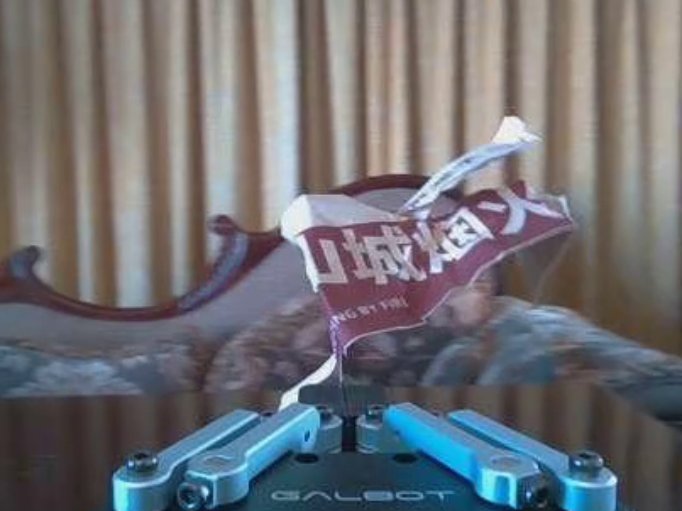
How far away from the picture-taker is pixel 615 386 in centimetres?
110.2

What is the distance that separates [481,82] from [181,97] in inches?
44.08

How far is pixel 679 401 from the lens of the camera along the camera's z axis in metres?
1.12

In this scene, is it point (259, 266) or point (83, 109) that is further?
point (83, 109)

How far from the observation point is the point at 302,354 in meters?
1.65

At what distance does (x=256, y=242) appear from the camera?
6.353 ft

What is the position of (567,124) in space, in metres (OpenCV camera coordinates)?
(0.866, -0.503, 2.570)

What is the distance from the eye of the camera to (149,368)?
65.63 inches

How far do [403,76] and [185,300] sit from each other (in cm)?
120.1

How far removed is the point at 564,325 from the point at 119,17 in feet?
6.04

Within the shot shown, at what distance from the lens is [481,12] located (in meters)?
2.49

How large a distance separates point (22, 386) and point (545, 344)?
120.9 centimetres

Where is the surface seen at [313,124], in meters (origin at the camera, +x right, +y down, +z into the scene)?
(-0.101, -0.486, 2.448)

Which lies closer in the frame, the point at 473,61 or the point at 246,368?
the point at 246,368

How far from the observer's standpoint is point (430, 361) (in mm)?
1641

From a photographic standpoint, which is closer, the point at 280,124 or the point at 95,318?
the point at 95,318

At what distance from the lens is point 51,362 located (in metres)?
1.64

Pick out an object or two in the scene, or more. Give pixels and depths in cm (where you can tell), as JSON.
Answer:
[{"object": "wrapper", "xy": [423, 274]}, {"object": "sofa", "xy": [112, 339], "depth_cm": 179.1}]
